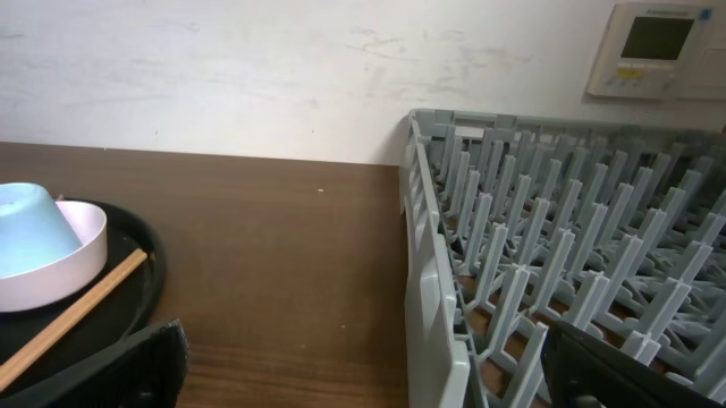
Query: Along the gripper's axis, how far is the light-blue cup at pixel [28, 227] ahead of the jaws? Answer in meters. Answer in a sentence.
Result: The approach depth from the fingertips to the light-blue cup at pixel [28, 227] is about 0.186 m.
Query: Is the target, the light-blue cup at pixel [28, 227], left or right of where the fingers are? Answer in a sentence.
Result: The light-blue cup at pixel [28, 227] is positioned to the gripper's left.
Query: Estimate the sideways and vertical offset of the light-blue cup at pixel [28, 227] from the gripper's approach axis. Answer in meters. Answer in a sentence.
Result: Move the gripper 0.269 m to the left and 0.070 m down.
